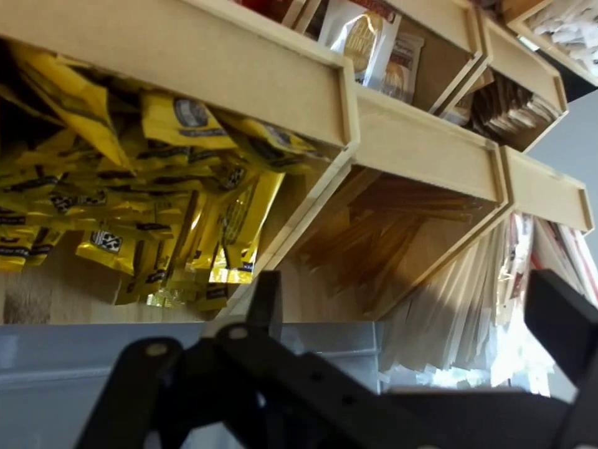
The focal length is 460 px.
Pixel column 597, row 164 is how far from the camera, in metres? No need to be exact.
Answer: 1.99 m
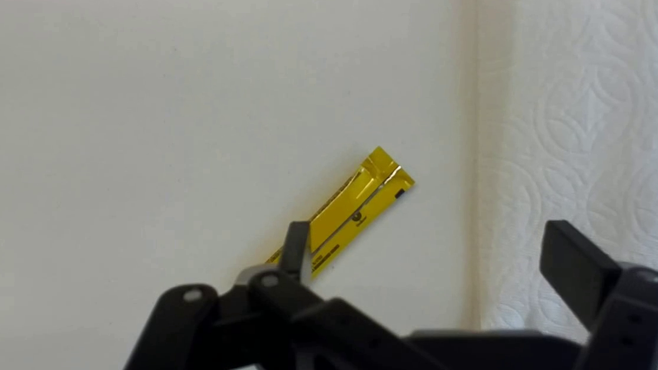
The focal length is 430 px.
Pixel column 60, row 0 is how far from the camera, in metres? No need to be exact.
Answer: 0.22 m
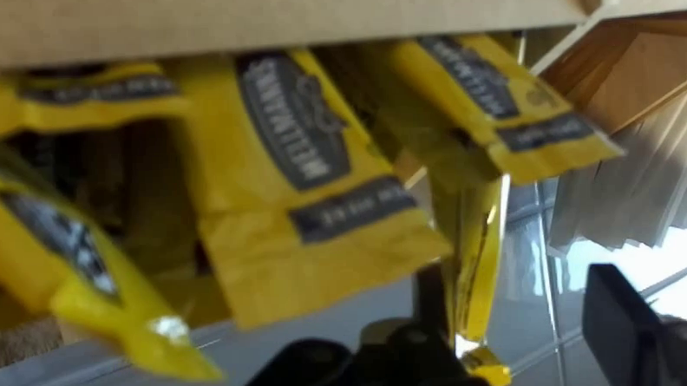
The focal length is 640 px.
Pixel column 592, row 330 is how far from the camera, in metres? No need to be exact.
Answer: 0.16 m
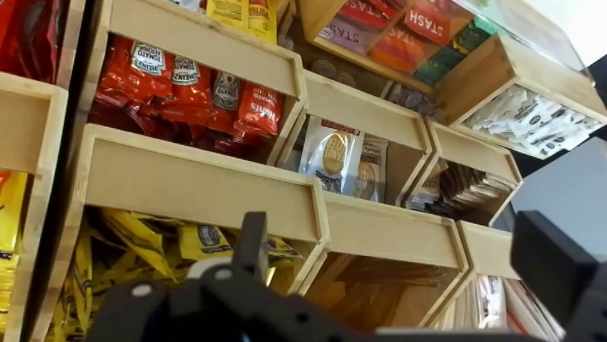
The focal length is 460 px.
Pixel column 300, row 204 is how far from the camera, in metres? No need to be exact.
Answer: 0.33 m
